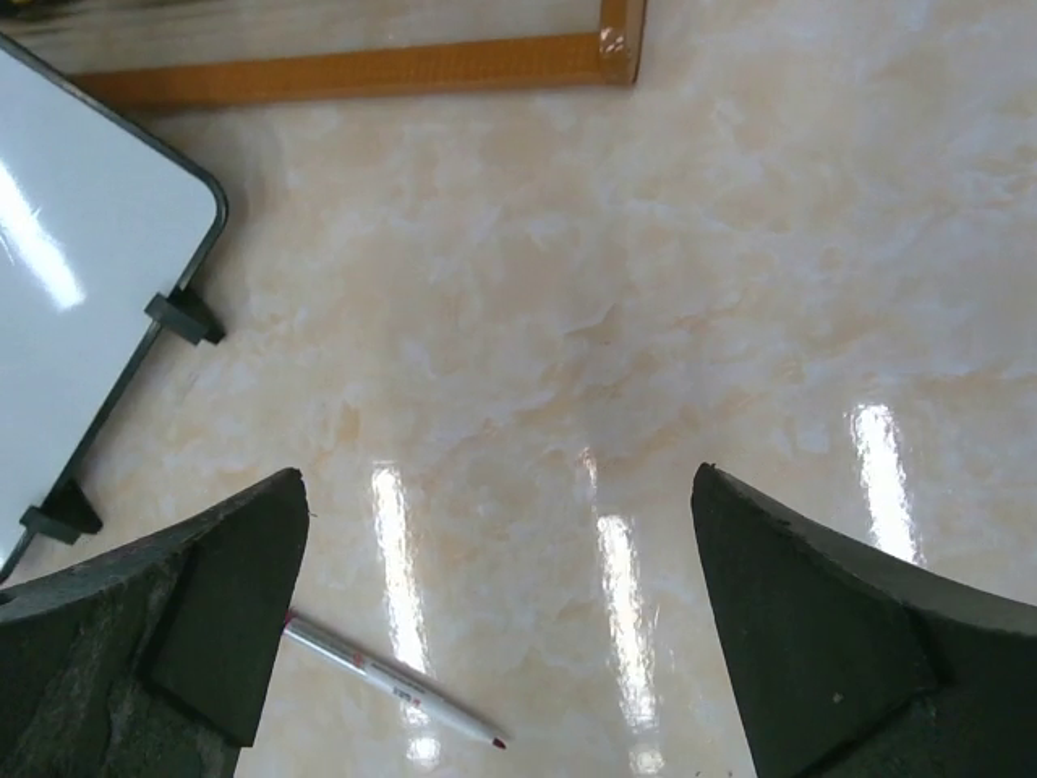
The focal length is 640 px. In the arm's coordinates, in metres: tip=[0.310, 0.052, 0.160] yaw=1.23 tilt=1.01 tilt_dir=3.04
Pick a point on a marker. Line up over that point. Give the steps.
Marker: pixel (386, 679)
Where the gripper would land: (617, 467)
Gap right in the picture ≈ -0.118 m
Gap up in the picture ≈ -0.110 m
Picture right, in the arm's axes = (cos(yaw), sin(yaw)) = (cos(1.23), sin(1.23)) = (0.334, 0.942)
Picture up, in the arm's axes = (-sin(yaw), cos(yaw)) = (-0.942, 0.334)
Move = gap right × picture right + gap up × picture up = -0.118 × (0.334, 0.942) + (-0.110) × (-0.942, 0.334) = (0.064, -0.148) m
Goal = tip + move = (0.310, 0.052) + (0.064, -0.148) = (0.374, -0.096) m
Distance to move = √(0.064² + (-0.148)²) = 0.161 m
Lined up to begin with (within 0.02 m)? 0.161 ≥ 0.02, so no
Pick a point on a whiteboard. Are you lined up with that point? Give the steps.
Whiteboard: pixel (109, 219)
Where the gripper would land: (617, 467)
Gap right in the picture ≈ -0.251 m
Gap up in the picture ≈ 0.123 m
Picture right, in the arm's axes = (cos(yaw), sin(yaw)) = (cos(1.23), sin(1.23)) = (0.334, 0.942)
Picture up, in the arm's axes = (-sin(yaw), cos(yaw)) = (-0.942, 0.334)
Move = gap right × picture right + gap up × picture up = -0.251 × (0.334, 0.942) + 0.123 × (-0.942, 0.334) = (-0.200, -0.195) m
Goal = tip + move = (0.310, 0.052) + (-0.200, -0.195) = (0.110, -0.143) m
Distance to move = √((-0.200)² + (-0.195)²) = 0.279 m
Lined up (within 0.02 m)? 0.279 ≥ 0.02, so no
